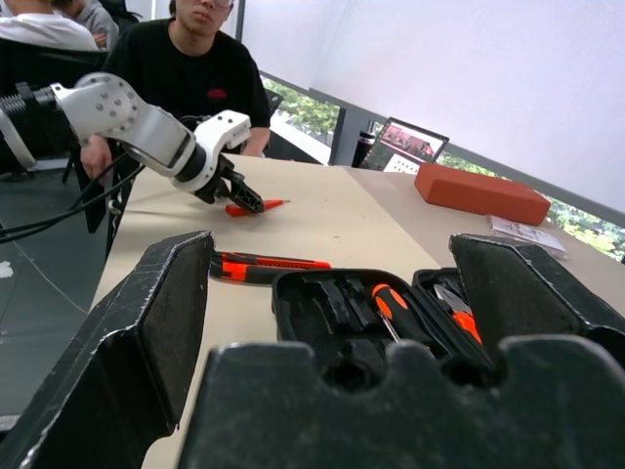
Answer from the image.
> How far does the camera sit from the black tool case near (380, 318)?
[A] 201 millimetres
[B] 344 millimetres
[C] 1005 millimetres
[D] 588 millimetres
[B]
> Can you tell how far the point at (542, 327) is from the camera?
[A] 46 millimetres
[B] 31 millimetres
[C] 67 millimetres
[C]
> the depth at the point at (511, 308)?
[A] 76 millimetres
[B] 153 millimetres
[C] 622 millimetres
[D] 309 millimetres
[A]
> I'd like to know how much farther the point at (303, 274) is than the point at (552, 275) from where the camera is.
[A] 138 millimetres
[B] 296 millimetres
[C] 633 millimetres
[B]
> Which is nearer to the camera, would you say: the point at (184, 362) or the point at (229, 65)?
[A] the point at (184, 362)
[B] the point at (229, 65)
[A]
> If I drew a straight line from the black tool case near (380, 318) to the point at (175, 154), how long would it be?
[A] 444 millimetres
[B] 265 millimetres
[B]
